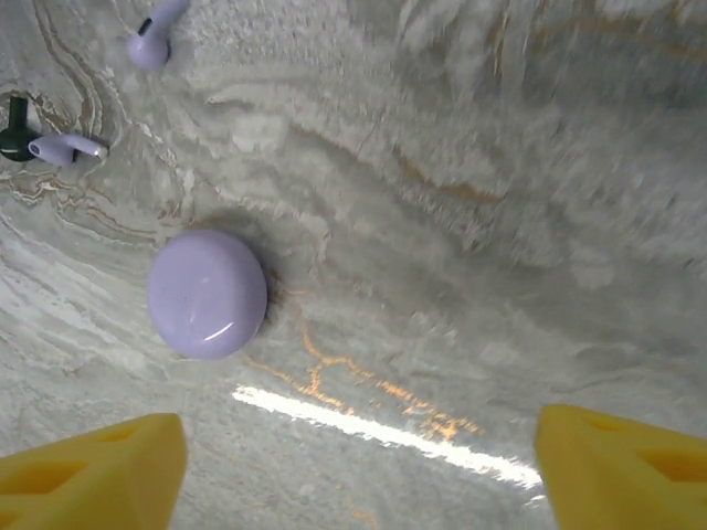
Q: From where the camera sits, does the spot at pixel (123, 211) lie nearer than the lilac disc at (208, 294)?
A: no
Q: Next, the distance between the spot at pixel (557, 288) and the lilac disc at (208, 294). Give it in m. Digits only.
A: 0.116
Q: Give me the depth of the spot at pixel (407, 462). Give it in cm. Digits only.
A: 15.3
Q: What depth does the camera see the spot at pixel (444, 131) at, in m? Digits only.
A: 0.142
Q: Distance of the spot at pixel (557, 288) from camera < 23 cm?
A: yes
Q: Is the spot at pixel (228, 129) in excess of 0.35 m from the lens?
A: no
